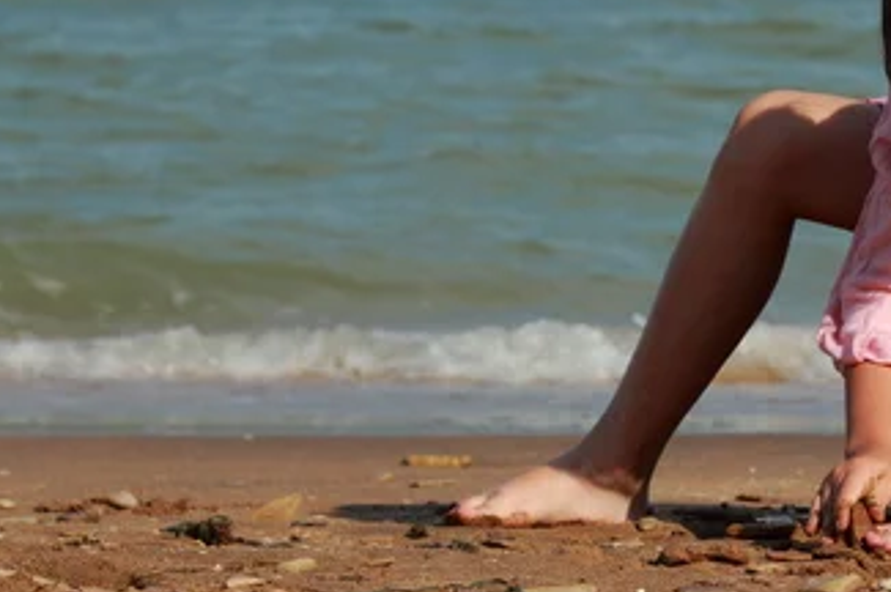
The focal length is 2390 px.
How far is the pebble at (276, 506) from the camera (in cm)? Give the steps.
Edge pixels: (254, 512), (301, 512)
Actual size ≈ 7.4 cm
Size in pixels = 301 - 254 = 47 px
Depth = focal length · actual size / size in pixels = 2390 · 7.4 / 47 = 376.3 cm
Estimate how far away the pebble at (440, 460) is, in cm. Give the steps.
Edge pixels: (400, 460), (472, 461)
Actual size ≈ 14.2 cm
Size in pixels = √((472 - 400)² + (461 - 460)²) = 72 px
Depth = focal length · actual size / size in pixels = 2390 · 14.2 / 72 = 471.4 cm
